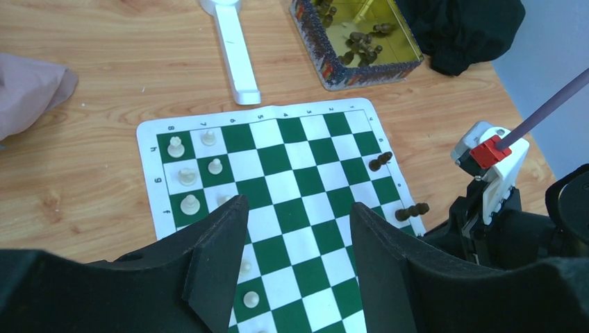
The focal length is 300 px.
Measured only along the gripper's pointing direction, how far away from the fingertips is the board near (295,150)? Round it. 19 cm
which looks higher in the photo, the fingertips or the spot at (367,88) the spot at (367,88)
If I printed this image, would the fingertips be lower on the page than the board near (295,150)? yes
